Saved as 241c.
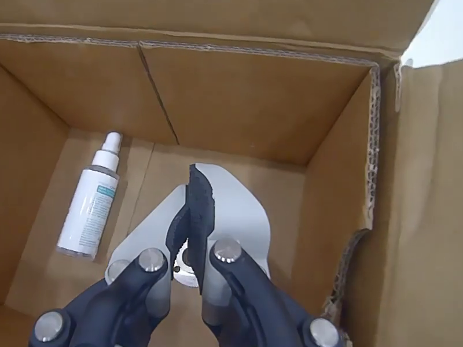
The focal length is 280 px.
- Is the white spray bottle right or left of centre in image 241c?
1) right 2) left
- 2) left
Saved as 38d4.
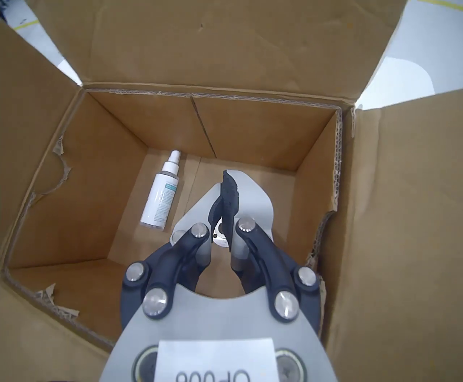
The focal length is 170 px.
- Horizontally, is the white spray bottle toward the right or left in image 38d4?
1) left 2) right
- 1) left
